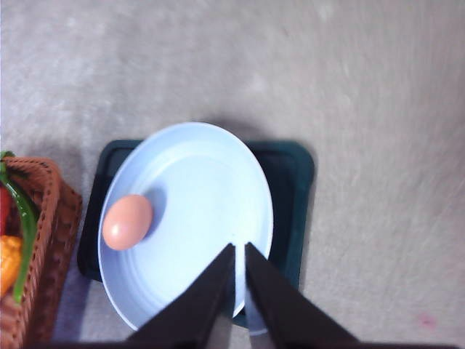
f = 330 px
Query: For a two-finger grasp, how wide is the egg @ (x=128, y=218)?
Result: 0.057 meters
